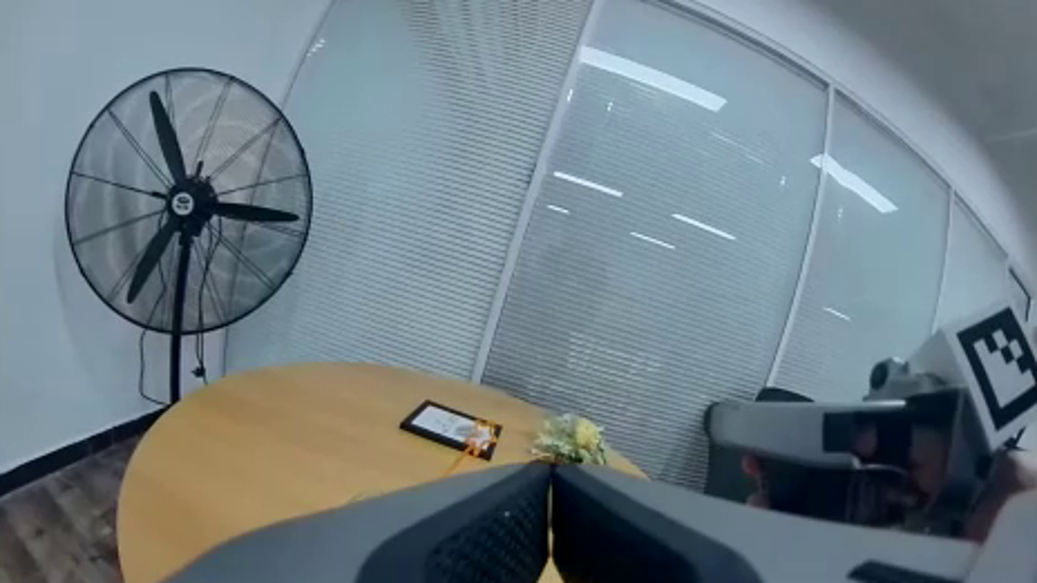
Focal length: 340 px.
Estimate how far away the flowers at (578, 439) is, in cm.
78.7
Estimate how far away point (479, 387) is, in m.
1.046
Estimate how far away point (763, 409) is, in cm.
15.4
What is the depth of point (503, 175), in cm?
111.3
